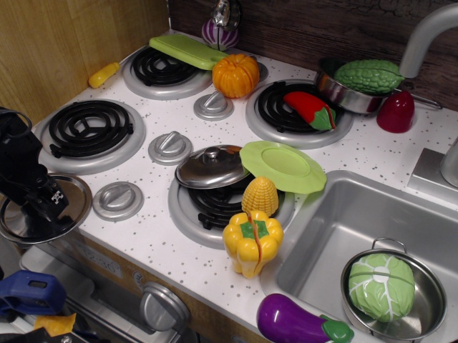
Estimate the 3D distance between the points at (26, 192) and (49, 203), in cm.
6.9
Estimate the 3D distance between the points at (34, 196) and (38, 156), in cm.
3.9
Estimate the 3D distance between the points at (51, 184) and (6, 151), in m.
0.048
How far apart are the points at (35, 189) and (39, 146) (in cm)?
4.2
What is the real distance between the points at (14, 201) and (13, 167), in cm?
7.4
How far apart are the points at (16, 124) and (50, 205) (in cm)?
8.2
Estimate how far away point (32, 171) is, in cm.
39.8
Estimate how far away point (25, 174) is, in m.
0.398
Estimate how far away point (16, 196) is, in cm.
45.6
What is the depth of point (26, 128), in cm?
39.7
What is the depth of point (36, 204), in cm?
41.3
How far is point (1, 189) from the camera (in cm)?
43.6
